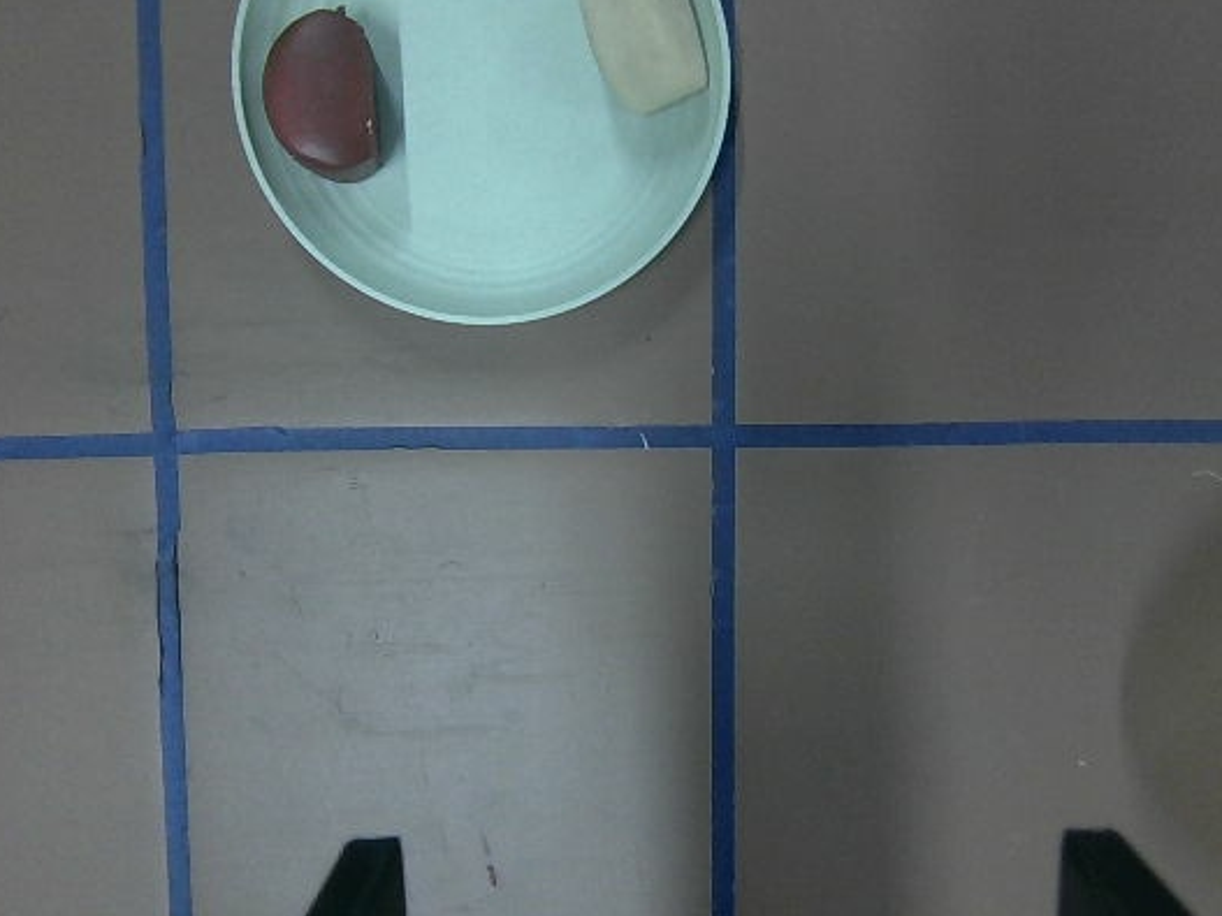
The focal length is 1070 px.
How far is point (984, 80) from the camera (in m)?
0.456
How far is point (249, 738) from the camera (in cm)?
46.9
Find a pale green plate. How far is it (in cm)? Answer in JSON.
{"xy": [525, 193], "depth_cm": 45.3}
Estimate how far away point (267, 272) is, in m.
0.456
